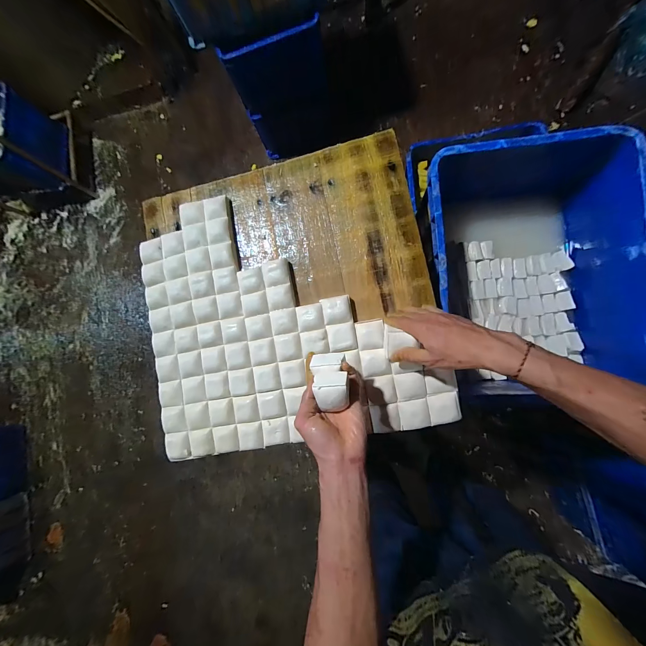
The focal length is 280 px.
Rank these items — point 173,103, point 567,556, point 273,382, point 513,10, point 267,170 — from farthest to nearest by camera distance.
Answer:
point 173,103, point 513,10, point 567,556, point 267,170, point 273,382

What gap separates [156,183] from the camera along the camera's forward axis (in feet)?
5.094

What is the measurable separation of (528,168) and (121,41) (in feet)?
7.069

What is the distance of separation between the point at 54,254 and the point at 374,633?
2.247m

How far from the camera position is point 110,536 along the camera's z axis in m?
1.434

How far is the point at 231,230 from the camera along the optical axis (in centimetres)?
52.8

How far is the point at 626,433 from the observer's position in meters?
0.263

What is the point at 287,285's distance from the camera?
0.489 meters

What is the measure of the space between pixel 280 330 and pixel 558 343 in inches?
24.34

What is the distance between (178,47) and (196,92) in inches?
7.21

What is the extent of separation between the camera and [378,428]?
452 mm

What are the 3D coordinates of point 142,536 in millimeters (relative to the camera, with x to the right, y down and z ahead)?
(-925, 1093, 1432)

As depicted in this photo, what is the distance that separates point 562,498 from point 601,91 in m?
1.642

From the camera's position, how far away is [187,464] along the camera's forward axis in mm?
1387

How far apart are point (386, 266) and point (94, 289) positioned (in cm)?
177.2

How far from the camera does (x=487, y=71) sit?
1.275 meters

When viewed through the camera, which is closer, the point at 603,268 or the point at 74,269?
the point at 603,268

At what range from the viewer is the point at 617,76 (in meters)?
1.128

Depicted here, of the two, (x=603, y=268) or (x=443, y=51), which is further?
(x=443, y=51)

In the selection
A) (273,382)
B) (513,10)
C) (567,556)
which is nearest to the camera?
(273,382)

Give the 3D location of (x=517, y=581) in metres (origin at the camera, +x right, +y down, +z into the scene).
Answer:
(0.198, 0.264, 0.286)

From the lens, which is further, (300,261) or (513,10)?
(513,10)

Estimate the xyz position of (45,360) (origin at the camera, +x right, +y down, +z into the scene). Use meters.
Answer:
(-1.552, 0.212, 1.568)
